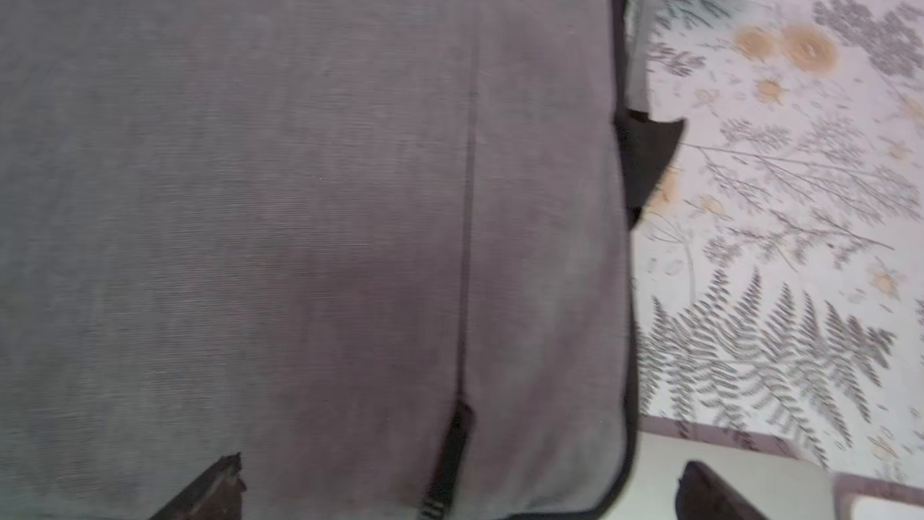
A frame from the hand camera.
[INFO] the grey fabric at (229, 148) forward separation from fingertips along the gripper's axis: 84 mm
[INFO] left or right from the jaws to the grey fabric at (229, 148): left
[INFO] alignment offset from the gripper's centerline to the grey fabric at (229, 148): left: 82 mm, up: 39 mm
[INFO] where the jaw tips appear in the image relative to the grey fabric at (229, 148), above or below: below
